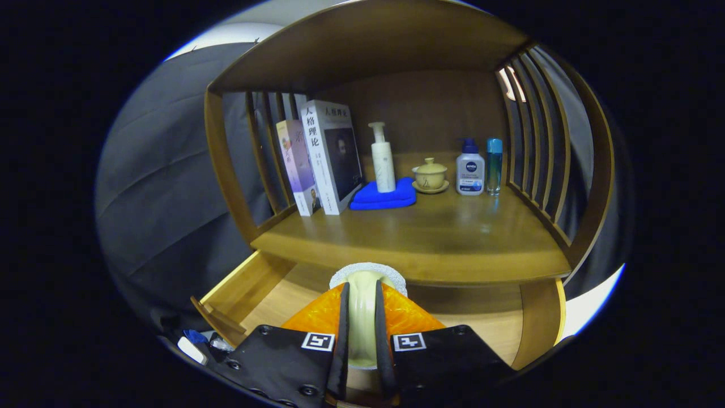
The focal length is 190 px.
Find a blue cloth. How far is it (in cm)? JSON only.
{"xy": [369, 200], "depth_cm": 37.9}
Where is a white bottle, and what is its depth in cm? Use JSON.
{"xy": [469, 162], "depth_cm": 32.7}
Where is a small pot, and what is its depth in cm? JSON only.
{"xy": [429, 173], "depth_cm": 36.9}
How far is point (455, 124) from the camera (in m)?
0.372
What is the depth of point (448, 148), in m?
0.410
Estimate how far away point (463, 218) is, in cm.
28.6
